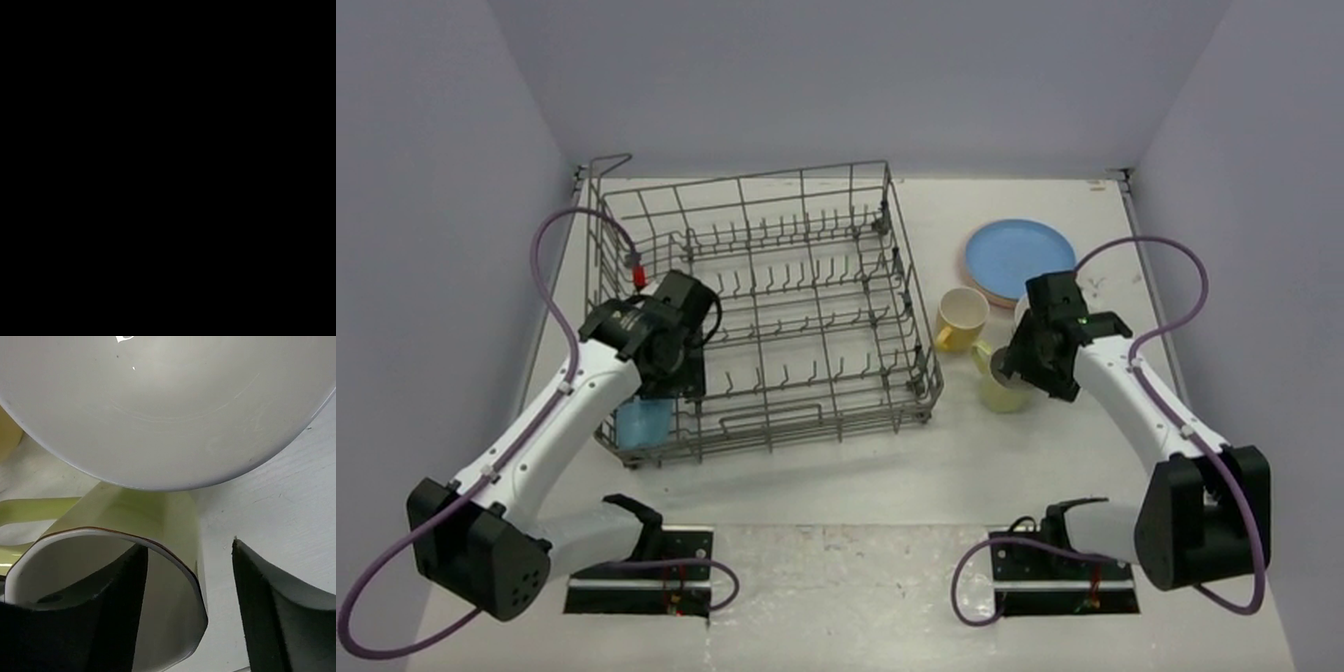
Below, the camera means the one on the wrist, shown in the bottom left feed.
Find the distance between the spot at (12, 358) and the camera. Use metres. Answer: 0.092 m
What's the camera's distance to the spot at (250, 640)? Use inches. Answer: 4.2 in
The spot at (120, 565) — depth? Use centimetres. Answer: 10.9 cm
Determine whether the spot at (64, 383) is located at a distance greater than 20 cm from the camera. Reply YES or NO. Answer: NO
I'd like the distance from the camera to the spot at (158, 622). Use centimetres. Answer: 14.3 cm
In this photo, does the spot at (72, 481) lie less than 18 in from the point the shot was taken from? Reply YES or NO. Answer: YES
